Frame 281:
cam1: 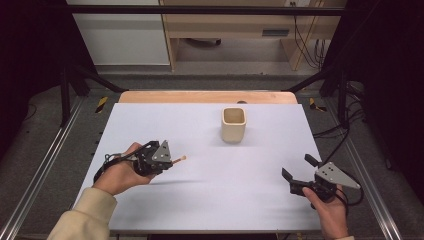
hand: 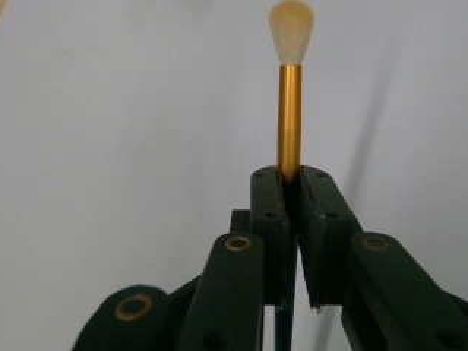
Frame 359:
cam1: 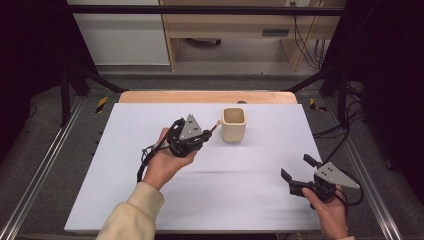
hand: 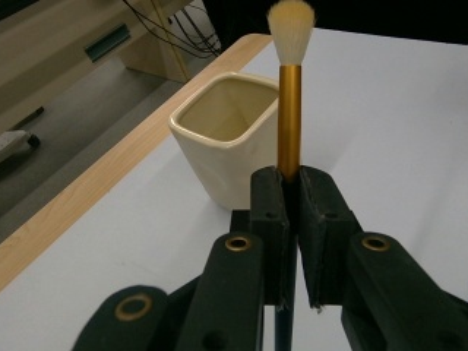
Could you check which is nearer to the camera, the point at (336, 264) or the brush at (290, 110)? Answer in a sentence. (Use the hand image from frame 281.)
Between the brush at (290, 110) and the point at (336, 264), the nearer to the camera turns out to be the point at (336, 264).
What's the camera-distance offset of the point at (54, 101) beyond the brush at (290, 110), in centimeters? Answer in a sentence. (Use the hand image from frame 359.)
The difference in camera distance, the point at (54, 101) minus the brush at (290, 110), is 186.4 cm.
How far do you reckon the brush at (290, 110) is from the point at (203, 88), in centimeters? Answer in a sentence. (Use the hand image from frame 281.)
distance from the brush at (290, 110) to the point at (203, 88) is roughly 13.9 cm
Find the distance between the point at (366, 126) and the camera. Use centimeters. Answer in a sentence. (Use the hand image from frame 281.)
The range from the camera to the point at (366, 126) is 18.3 cm.
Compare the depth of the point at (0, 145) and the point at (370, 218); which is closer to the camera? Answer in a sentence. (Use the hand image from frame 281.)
Of the two, the point at (0, 145) and the point at (370, 218), the one nearest the camera is the point at (370, 218).
